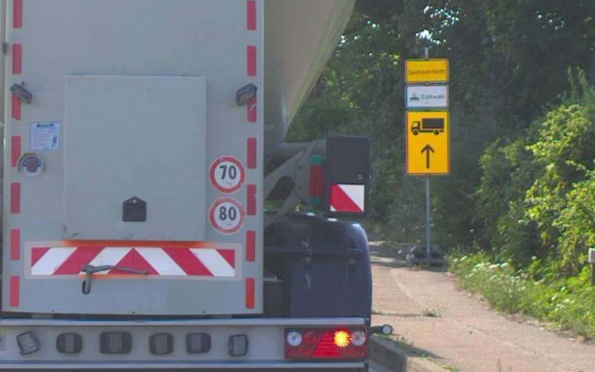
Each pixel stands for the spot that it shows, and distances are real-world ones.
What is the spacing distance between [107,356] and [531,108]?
981 inches

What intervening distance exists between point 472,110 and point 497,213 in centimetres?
450

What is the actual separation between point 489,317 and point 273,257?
10.8 m

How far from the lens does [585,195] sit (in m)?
26.1

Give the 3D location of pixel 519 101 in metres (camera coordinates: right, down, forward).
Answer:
(3.39, -1.29, 36.25)

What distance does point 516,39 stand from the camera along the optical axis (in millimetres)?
36135

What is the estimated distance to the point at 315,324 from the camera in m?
12.2

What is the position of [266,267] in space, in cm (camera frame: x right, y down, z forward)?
(-16, 42, 1212)

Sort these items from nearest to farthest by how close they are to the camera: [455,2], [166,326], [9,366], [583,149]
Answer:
[9,366] < [166,326] < [583,149] < [455,2]

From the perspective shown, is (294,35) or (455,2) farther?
(455,2)

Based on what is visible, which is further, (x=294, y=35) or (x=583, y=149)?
(x=583, y=149)

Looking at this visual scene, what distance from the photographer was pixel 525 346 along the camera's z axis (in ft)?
62.5

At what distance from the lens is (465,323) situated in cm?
2171

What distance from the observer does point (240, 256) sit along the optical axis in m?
12.1

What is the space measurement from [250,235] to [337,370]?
82cm

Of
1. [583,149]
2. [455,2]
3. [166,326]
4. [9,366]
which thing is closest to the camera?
[9,366]

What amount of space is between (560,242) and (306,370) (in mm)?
15363

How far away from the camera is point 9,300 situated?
11.9 meters

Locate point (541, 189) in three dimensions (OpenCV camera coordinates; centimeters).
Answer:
(293, 4, 2847)

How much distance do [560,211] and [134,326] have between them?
13.2m

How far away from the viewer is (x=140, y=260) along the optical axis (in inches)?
471

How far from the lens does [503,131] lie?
36494 millimetres
